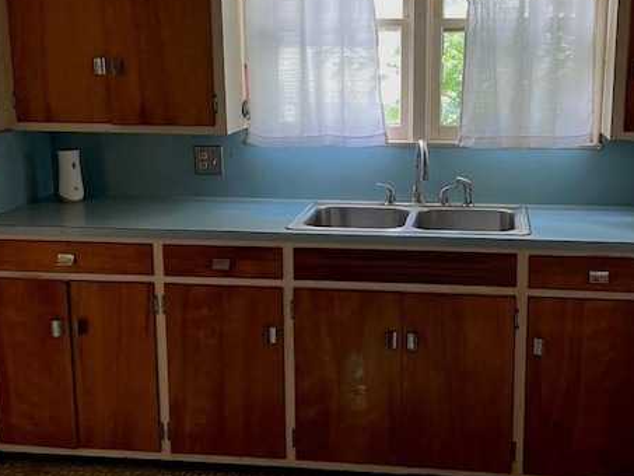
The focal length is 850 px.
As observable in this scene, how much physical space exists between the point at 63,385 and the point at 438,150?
5.15ft

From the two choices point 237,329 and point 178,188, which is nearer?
point 237,329

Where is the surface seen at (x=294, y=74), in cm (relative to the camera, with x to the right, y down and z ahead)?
(-8, -59, 309)

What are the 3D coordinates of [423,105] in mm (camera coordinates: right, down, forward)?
(393, -489, 3129)

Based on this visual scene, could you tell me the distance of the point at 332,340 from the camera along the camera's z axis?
2778 mm

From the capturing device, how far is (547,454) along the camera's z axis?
2.74 meters

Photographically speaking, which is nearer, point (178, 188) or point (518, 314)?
point (518, 314)

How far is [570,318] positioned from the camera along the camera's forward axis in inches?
103

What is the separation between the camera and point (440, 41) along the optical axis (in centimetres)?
309

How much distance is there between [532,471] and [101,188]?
1940 millimetres

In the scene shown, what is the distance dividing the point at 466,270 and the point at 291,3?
45.4 inches

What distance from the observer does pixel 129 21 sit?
9.61 feet

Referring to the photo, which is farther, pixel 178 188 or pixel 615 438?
pixel 178 188

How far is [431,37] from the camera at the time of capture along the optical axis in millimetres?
3083

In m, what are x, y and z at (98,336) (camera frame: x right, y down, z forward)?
(-0.73, 0.33, 2.92)

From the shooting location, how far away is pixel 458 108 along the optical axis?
10.3ft

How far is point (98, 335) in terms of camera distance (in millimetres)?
2922

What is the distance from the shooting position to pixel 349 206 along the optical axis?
3137 millimetres

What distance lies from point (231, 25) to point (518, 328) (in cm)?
144

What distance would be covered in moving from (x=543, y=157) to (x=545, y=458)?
3.53 ft

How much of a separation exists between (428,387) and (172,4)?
5.03 ft
